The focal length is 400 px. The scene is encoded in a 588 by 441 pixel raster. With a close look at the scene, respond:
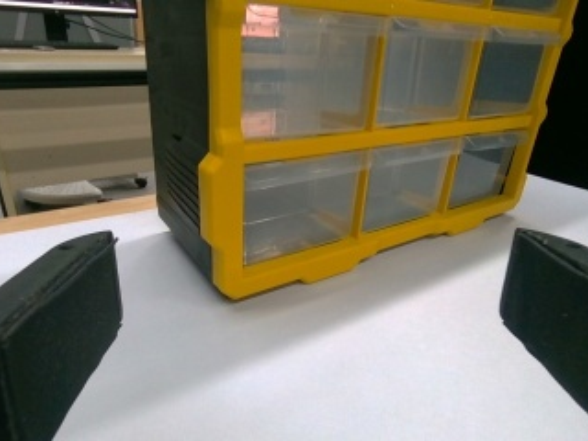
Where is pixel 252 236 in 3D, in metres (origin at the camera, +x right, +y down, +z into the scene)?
(-0.031, 0.012, 0.298)

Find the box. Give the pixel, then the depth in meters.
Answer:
(355, 155), 0.317 meters

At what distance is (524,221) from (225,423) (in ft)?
1.39

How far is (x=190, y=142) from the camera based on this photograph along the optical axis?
0.28 meters

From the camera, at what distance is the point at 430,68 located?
34.2 centimetres

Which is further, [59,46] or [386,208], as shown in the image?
[59,46]

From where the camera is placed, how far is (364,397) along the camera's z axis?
0.756 ft

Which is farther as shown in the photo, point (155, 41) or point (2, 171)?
point (2, 171)

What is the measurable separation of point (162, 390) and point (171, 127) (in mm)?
193

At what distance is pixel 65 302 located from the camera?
68 mm

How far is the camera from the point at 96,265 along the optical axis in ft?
0.26

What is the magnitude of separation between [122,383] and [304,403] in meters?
0.11

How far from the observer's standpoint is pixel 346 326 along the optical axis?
28.8 centimetres

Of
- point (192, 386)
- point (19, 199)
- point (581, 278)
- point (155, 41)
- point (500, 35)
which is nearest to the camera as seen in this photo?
point (581, 278)

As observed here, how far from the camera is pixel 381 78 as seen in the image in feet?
1.01

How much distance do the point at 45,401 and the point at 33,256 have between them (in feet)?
1.12

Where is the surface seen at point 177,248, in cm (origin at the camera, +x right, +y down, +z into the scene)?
(-11.0, 2.7, 37.0)

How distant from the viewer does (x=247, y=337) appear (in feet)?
0.88
